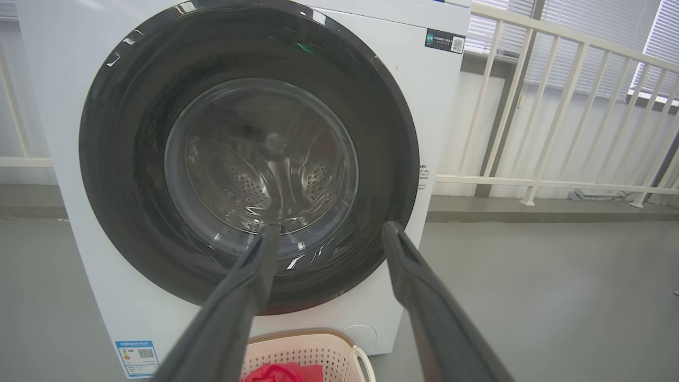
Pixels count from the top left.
From the camera, how far is the surface at (177,229) in feet?
About 1.4 feet
Which has the lower depth value, the surface at (530,106) or the surface at (620,322)?
The surface at (620,322)
Not the pixel distance, the real one: how far is the surface at (486,179) from the surface at (485,138) in feet?
About 0.8 feet
The surface at (315,296) and the surface at (486,179): which one is nearer to the camera?
The surface at (315,296)
